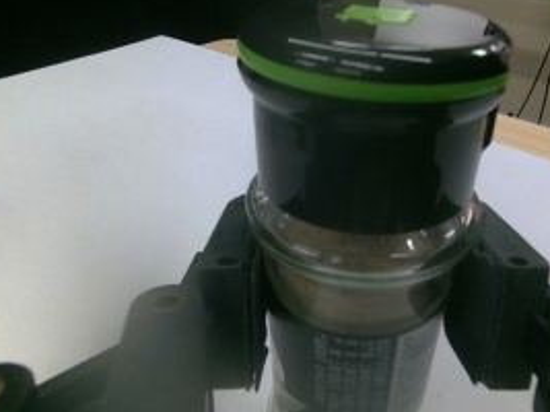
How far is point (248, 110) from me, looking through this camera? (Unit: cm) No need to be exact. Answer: approx. 36 centimeters
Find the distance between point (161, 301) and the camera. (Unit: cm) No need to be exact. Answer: approx. 7 centimeters
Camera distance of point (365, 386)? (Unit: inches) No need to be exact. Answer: approx. 3 inches
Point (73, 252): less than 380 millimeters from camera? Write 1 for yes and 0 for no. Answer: 1
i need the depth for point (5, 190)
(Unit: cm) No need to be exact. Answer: approx. 28 centimeters
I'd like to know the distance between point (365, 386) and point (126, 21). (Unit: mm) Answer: approx. 897 millimeters
